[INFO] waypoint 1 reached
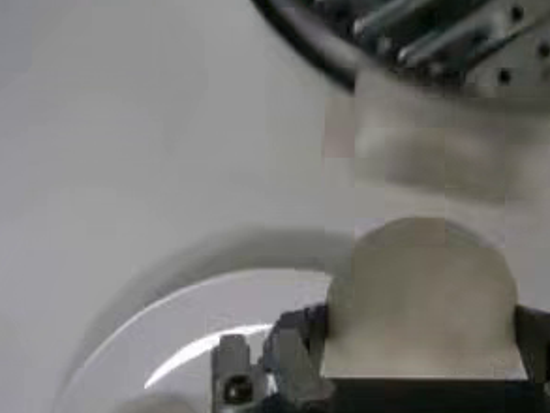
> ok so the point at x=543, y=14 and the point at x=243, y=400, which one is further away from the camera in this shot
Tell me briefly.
The more distant is the point at x=543, y=14.
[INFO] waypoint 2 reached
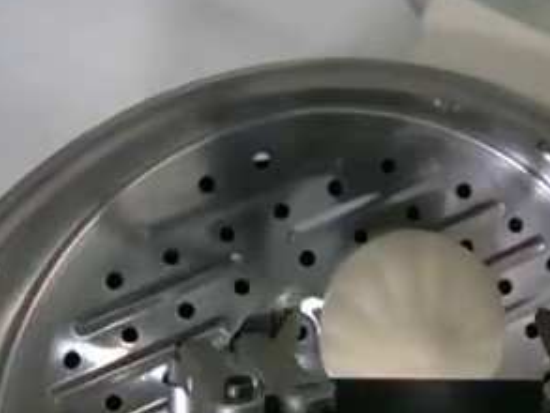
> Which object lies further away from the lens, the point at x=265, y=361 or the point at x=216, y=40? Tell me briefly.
Looks like the point at x=216, y=40.
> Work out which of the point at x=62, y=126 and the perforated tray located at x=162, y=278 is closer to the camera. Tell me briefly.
The perforated tray located at x=162, y=278 is the nearer one.
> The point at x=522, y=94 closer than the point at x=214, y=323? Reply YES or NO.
YES.
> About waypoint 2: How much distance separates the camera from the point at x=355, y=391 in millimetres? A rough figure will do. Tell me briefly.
Depth: 163mm.
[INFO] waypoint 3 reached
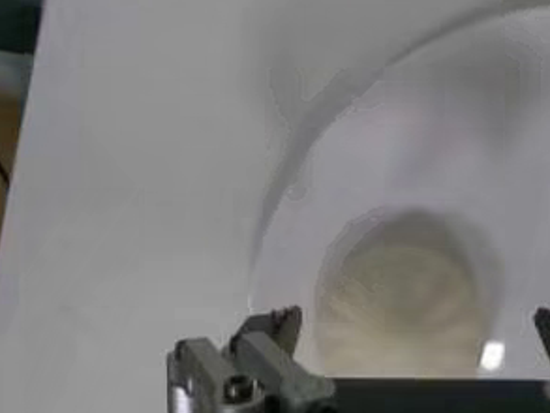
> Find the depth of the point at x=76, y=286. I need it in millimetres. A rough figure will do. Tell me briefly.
About 338mm from the camera.
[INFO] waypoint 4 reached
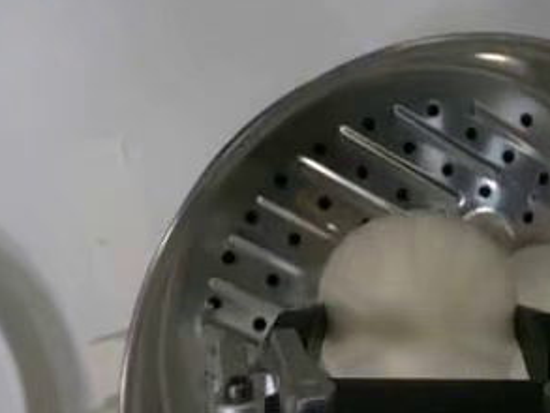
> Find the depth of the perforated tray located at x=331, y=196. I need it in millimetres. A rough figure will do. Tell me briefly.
310mm, roughly.
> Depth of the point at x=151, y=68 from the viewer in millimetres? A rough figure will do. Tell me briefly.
It's 445mm away.
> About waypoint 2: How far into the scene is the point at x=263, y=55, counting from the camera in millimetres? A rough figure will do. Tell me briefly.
The camera is 418mm from the point at x=263, y=55.
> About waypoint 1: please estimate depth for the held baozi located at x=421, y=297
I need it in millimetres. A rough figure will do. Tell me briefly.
It's about 226mm away.
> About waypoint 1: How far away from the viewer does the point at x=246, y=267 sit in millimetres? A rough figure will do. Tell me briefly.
It's roughly 454mm from the lens.
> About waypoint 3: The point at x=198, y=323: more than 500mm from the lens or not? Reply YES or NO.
NO.
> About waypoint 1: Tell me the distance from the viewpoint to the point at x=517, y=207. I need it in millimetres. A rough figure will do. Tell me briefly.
Somewhere near 432mm.
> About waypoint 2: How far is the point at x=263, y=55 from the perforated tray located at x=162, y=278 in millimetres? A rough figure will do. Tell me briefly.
Roughly 201mm.
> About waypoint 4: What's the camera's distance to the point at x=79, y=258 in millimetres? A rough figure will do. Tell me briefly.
I'd say 455mm.
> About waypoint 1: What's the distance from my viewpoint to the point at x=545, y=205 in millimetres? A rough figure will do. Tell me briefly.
431mm from the camera.
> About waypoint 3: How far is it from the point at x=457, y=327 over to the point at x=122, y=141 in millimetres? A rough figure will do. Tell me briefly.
That's roughly 194mm.
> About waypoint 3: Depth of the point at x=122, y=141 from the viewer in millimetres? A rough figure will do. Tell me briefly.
Roughly 334mm.
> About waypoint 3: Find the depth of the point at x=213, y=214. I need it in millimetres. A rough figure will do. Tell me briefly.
About 324mm from the camera.
